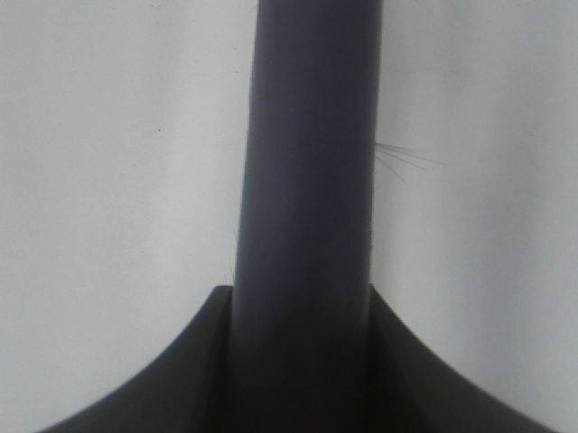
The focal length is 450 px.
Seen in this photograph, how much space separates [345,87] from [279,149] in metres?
0.020

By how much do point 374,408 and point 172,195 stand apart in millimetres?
187

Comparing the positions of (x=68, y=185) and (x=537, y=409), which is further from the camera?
(x=537, y=409)

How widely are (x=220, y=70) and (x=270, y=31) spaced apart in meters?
0.145

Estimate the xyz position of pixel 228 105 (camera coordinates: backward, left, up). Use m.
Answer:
(-0.245, 0.033, 0.052)

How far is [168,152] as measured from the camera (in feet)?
0.804

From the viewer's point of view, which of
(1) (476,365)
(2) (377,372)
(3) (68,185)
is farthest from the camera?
(1) (476,365)

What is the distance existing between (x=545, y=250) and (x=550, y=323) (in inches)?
1.79

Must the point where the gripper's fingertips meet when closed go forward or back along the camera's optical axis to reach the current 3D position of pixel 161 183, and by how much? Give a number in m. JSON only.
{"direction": "forward", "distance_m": 0.126}

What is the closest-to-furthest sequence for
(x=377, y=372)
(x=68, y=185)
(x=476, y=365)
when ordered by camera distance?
(x=377, y=372), (x=68, y=185), (x=476, y=365)

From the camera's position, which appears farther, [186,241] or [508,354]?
[508,354]

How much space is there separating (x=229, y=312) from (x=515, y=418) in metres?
0.057

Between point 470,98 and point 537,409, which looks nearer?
point 470,98

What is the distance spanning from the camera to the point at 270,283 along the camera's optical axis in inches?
3.65

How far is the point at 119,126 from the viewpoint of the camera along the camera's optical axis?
24.1cm

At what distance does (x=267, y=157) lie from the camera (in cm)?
9.9

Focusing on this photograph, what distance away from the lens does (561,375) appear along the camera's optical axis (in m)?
0.280

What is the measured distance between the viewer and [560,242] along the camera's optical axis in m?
0.269

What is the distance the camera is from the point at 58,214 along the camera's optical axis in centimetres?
24.4

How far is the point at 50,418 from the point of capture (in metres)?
0.256

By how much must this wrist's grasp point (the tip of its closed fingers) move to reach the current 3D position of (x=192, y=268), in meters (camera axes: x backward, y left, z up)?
(-0.133, 0.054, -0.006)

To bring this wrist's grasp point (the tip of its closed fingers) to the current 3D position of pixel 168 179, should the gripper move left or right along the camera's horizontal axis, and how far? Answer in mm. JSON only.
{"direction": "left", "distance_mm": 66}

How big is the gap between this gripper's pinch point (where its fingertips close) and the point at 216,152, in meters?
0.145

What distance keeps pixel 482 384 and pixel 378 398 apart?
233mm

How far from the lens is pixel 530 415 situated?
282 millimetres

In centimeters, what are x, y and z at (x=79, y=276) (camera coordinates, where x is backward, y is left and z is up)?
(-24.9, 11.4, -4.1)

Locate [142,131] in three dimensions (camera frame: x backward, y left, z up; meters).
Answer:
(-0.243, 0.079, 0.037)
